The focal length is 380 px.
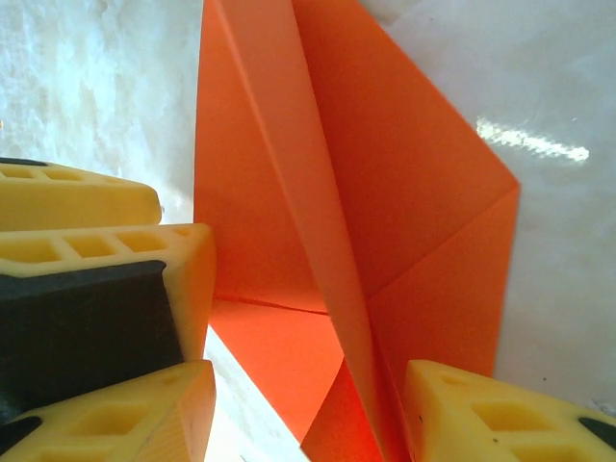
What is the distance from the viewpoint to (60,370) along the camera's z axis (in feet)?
0.22

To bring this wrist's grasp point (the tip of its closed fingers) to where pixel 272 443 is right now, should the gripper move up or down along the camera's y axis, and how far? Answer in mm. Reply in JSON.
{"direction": "down", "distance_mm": 51}

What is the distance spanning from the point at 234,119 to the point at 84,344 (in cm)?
6.3

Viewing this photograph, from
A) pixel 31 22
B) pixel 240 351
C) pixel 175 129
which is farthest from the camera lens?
pixel 31 22

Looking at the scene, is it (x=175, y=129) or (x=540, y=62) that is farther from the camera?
(x=175, y=129)

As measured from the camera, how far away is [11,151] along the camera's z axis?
33.3cm

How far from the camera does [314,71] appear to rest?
0.11 metres

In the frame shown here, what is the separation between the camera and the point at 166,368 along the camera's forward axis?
83mm

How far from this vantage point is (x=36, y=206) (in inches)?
3.93

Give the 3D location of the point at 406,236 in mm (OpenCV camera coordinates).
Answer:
(27, 0, 103)

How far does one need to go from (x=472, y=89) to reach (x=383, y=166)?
28 millimetres

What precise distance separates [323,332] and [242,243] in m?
0.04

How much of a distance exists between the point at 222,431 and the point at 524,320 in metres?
0.15

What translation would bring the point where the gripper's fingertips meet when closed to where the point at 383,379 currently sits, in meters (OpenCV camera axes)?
(0.021, 0.006, 0.013)

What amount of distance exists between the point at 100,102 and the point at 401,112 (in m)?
0.18

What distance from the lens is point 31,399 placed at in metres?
0.07

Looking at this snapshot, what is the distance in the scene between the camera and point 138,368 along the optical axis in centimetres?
7.6

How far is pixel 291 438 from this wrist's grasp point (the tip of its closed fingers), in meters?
0.07

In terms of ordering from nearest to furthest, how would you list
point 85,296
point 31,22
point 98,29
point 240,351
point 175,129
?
point 85,296 → point 240,351 → point 175,129 → point 98,29 → point 31,22

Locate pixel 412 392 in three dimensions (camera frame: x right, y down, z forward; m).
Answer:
(0.024, 0.036, 0.086)

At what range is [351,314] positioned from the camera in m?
0.10

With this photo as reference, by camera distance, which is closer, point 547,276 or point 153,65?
point 547,276

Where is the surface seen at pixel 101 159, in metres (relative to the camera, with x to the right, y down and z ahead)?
(-0.119, -0.044, 0.217)

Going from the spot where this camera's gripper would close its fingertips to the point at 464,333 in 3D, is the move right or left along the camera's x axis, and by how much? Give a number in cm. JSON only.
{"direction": "right", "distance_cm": 4.0}

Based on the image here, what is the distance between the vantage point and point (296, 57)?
0.10 metres

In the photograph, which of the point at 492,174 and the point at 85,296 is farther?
the point at 492,174

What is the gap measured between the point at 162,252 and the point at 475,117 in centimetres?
7.9
